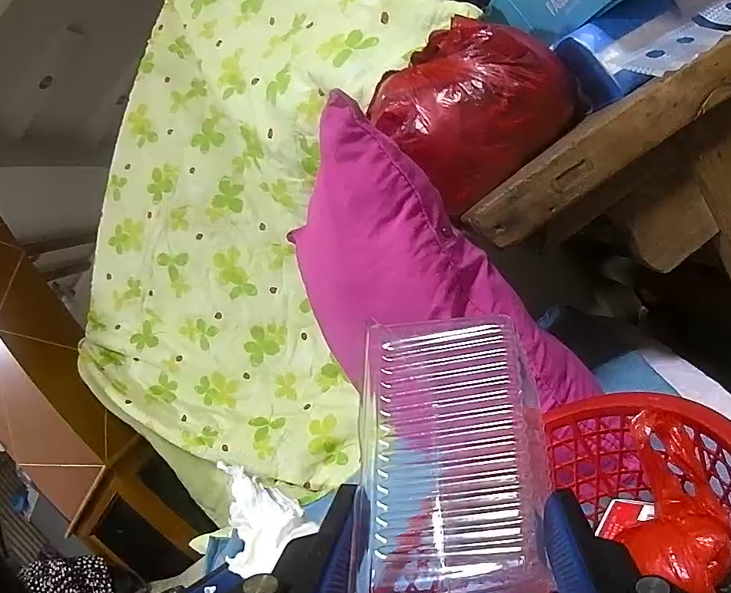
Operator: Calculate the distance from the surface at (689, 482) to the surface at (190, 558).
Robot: 1.426 m.
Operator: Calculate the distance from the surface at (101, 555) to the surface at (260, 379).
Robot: 0.892 m.
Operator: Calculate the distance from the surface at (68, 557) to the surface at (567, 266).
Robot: 1.621 m.
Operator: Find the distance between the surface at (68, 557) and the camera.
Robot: 1.069 m.
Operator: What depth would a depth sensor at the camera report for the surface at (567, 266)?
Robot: 1.006 m.
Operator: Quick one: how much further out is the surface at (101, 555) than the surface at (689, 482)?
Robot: 1.078 m.
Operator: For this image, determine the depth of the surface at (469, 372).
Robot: 0.137 m.
